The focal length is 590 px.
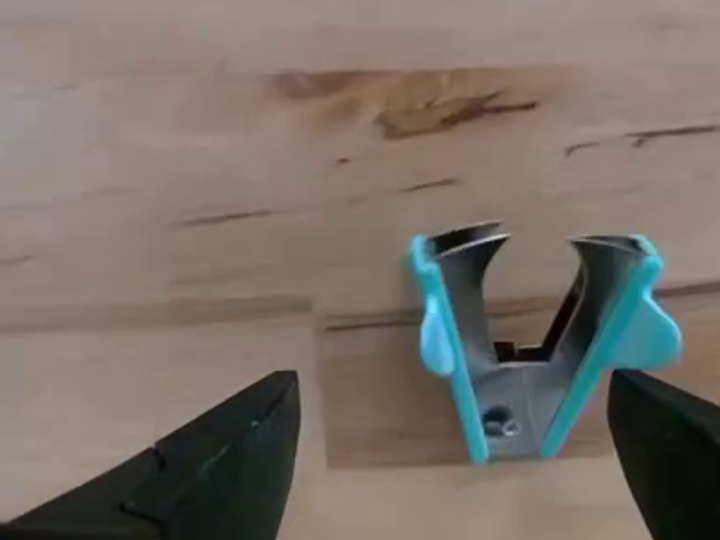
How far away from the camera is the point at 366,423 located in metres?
0.139

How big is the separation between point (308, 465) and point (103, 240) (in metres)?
0.070

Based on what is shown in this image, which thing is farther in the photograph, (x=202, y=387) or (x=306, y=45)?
(x=202, y=387)

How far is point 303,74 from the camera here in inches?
4.65

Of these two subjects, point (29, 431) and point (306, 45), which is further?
point (29, 431)

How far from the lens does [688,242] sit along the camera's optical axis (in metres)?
0.126

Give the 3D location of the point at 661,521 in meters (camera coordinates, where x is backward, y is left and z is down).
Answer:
(-0.084, -0.046, 0.038)

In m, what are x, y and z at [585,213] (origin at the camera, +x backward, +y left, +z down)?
(-0.124, -0.050, -0.012)

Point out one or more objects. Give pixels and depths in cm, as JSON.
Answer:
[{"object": "teal staple remover", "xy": [537, 342], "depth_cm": 13.3}]

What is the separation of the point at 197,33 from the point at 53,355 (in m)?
0.078

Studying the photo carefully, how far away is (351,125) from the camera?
0.120 metres

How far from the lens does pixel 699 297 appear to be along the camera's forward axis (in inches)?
5.08

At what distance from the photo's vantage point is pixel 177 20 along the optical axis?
0.381 ft

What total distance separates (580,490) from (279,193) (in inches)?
4.15

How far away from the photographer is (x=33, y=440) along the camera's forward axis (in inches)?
5.59

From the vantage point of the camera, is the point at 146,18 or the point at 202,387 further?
the point at 202,387

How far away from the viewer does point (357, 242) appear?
12.7cm
